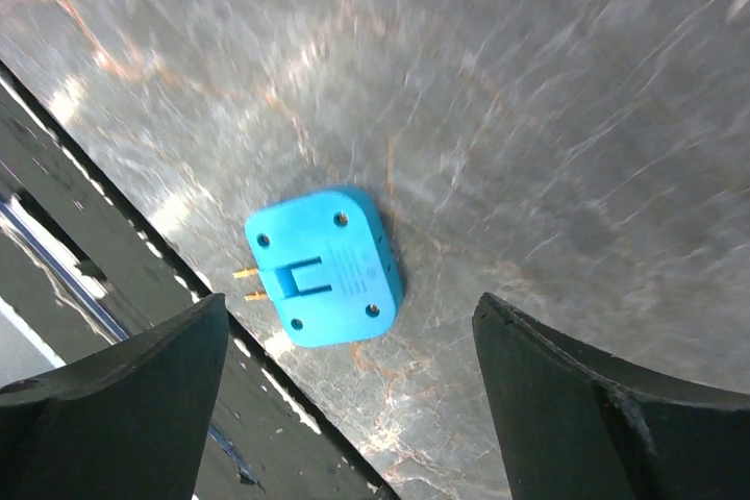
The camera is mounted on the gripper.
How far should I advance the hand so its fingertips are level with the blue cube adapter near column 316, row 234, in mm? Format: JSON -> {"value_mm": 37}
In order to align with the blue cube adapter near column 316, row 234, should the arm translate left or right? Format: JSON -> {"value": "left"}
